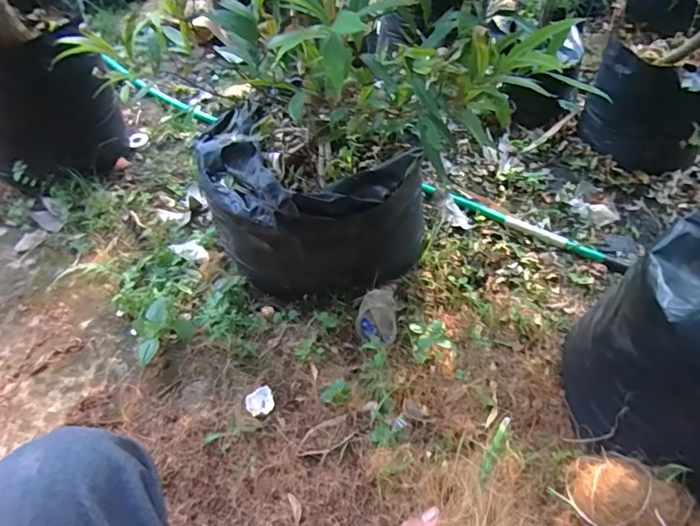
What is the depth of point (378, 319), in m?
0.759
